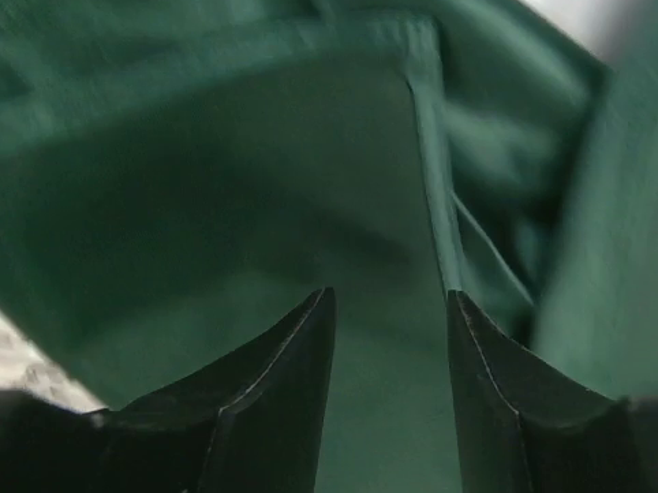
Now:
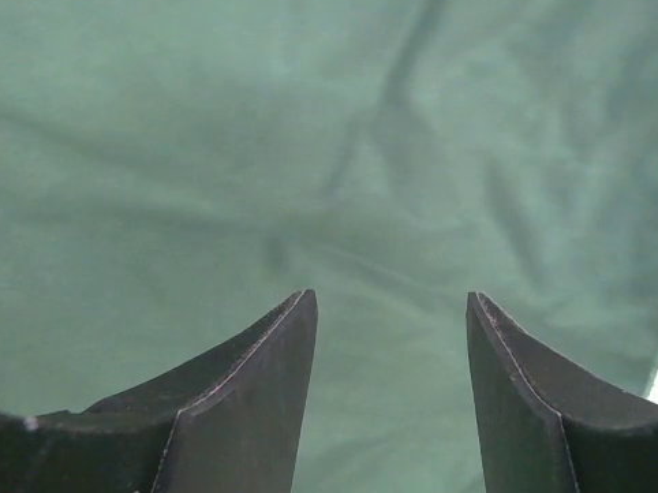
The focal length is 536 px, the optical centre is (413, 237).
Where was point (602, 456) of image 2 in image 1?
on the gripper
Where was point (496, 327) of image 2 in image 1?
on the gripper
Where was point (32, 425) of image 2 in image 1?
on the gripper
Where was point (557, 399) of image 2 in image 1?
on the gripper
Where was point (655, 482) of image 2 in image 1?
on the gripper
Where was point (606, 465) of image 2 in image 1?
on the gripper
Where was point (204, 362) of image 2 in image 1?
on the gripper
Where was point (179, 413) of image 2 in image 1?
on the gripper
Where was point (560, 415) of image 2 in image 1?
on the gripper
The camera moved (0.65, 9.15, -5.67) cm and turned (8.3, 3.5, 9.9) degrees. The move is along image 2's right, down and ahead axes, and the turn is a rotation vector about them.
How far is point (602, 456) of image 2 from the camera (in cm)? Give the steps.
In image 1: it moves with the camera, so can't triangulate
Estimated depth ≈ 4.7 cm
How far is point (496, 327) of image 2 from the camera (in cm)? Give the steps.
In image 1: it moves with the camera, so can't triangulate
Estimated depth ≈ 11.6 cm
